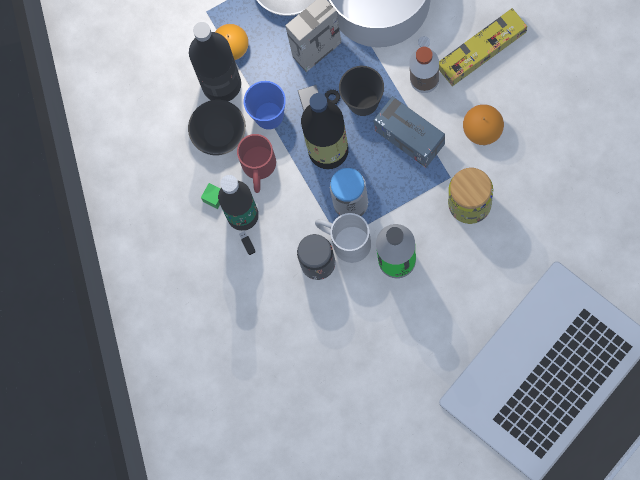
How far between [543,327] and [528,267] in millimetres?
117

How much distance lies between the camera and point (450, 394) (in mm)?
3290

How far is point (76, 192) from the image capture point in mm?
3332

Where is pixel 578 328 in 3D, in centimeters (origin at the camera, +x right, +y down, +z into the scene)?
(46.7, 16.0, 330.2)

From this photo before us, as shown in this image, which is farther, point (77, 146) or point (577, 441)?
point (77, 146)

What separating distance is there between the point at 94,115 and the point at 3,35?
1081 millimetres

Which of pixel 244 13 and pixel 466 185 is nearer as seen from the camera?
pixel 466 185

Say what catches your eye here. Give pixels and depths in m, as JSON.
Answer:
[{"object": "cube", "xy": [211, 195], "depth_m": 3.381}, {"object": "jar", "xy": [349, 192], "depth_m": 3.249}]

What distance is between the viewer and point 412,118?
3.347 meters

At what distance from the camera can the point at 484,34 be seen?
11.203ft

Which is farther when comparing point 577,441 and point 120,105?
point 120,105

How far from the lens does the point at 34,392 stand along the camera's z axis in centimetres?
424.8

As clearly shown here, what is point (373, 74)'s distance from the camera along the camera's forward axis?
337.4cm

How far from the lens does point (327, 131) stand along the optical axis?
10.531 ft

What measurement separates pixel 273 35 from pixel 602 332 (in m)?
0.837

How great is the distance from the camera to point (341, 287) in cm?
335.9

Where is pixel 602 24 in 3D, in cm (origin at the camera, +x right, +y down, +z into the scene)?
(53.3, -40.6, 344.3)

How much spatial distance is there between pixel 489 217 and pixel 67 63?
2.813 feet
